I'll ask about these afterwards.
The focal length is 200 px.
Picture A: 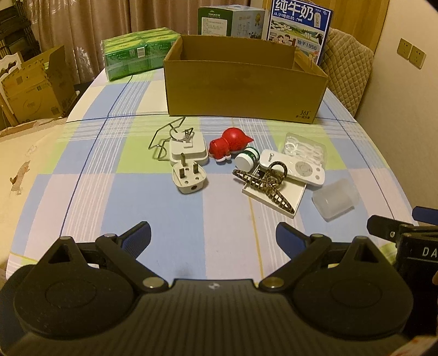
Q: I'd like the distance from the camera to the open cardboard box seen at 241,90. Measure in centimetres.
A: About 37.6 cm
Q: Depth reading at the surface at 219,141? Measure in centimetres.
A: About 33.0 cm
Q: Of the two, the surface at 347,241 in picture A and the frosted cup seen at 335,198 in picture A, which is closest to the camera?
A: The surface at 347,241 in picture A
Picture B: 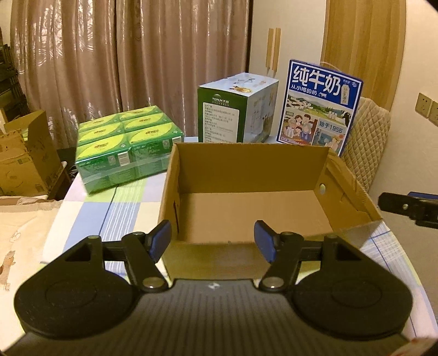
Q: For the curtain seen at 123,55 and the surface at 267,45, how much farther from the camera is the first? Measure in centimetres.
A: About 15.9 cm
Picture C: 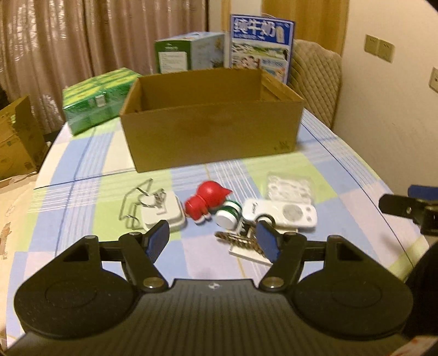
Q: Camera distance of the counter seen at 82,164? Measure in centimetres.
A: About 40.4 cm
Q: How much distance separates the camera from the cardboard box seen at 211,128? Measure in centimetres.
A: About 34.7 cm
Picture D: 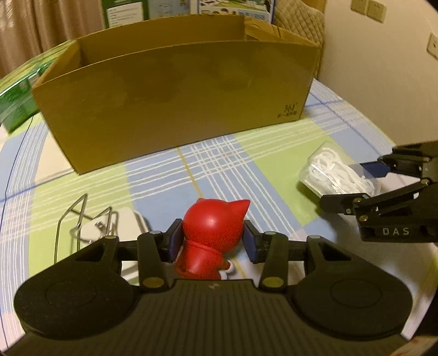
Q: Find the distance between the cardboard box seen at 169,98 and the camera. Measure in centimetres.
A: About 19.4 cm
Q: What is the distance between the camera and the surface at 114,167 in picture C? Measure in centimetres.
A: About 39.9 cm
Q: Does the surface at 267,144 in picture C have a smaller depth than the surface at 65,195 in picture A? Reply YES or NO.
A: NO
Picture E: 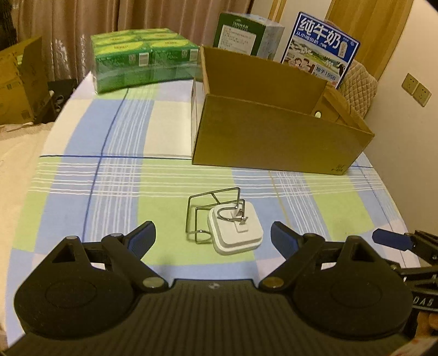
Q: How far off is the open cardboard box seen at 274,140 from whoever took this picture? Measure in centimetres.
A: About 29.5 cm
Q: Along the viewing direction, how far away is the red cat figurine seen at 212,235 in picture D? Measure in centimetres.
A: About 12.8 cm
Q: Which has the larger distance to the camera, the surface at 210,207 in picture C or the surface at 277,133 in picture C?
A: The surface at 277,133 in picture C
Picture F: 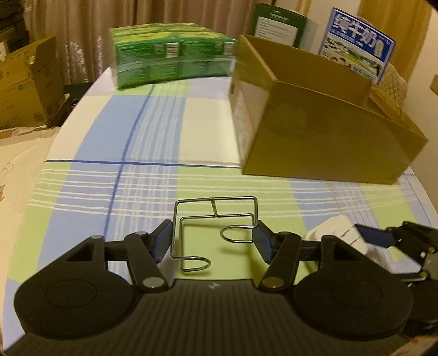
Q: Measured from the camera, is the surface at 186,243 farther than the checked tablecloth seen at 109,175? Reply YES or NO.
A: NO
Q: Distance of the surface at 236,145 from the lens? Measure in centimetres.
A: About 29.1 cm
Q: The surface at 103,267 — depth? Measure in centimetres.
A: About 6.3 cm
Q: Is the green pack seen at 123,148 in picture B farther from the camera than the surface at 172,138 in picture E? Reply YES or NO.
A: YES
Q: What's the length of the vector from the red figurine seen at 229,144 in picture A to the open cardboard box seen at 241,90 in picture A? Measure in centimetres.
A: About 12.6 cm
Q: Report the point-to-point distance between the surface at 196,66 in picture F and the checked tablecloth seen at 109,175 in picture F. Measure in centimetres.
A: About 30.1 cm
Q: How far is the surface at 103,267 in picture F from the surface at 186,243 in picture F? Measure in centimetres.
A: About 12.8 cm
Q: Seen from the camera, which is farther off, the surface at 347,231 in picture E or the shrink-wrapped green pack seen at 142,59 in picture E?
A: The shrink-wrapped green pack seen at 142,59 in picture E
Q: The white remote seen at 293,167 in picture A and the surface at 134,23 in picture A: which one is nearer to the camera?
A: The white remote seen at 293,167 in picture A
